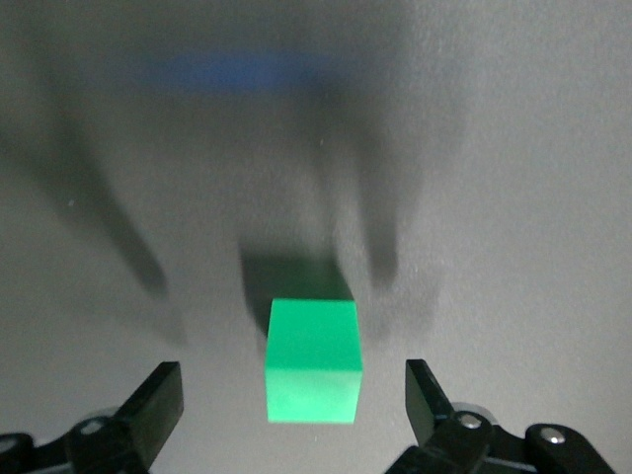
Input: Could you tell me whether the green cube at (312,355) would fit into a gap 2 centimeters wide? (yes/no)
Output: No.
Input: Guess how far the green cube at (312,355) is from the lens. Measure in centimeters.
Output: 13.8 centimeters.
